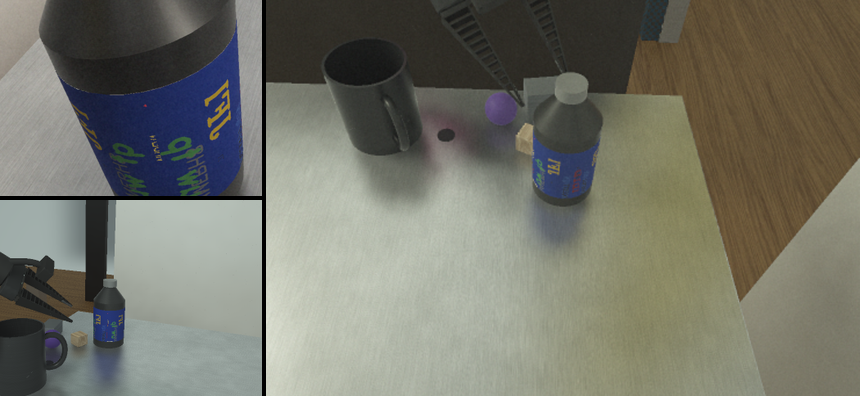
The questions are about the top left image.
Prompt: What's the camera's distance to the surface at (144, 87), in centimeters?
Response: 11.3 centimeters.

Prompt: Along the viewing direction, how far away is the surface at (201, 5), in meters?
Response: 0.108 meters.

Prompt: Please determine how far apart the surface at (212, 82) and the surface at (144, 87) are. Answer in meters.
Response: 0.024 meters.

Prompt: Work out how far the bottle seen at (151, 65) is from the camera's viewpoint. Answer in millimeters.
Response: 108 millimeters.

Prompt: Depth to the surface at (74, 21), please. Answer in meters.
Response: 0.110 meters.

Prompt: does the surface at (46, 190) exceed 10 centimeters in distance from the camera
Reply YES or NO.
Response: YES.

